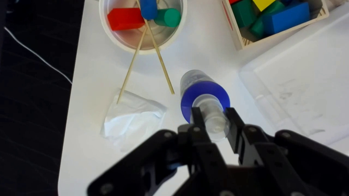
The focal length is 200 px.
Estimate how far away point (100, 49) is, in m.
0.415
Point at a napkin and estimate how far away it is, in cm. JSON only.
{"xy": [133, 122], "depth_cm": 41.3}
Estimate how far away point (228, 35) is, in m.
0.377
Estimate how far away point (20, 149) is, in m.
1.419
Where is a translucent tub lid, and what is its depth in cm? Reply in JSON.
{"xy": [305, 81], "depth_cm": 36.4}
